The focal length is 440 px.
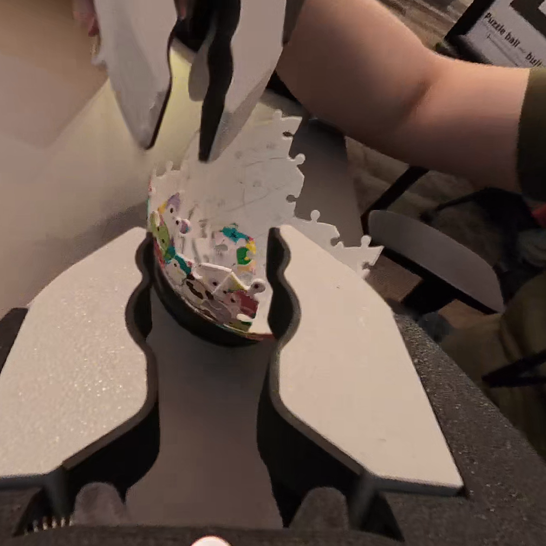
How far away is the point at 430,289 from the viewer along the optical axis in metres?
0.660

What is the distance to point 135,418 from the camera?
68mm

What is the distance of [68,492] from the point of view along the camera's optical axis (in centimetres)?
6.1

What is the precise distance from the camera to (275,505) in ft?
0.705

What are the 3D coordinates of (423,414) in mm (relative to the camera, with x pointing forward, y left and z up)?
(77, -24, -23)

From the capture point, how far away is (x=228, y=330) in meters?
0.192

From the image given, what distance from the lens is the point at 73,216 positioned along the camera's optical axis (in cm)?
23.3

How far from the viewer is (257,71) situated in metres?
0.165

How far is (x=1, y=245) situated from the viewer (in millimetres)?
203

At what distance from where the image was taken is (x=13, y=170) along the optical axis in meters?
0.228
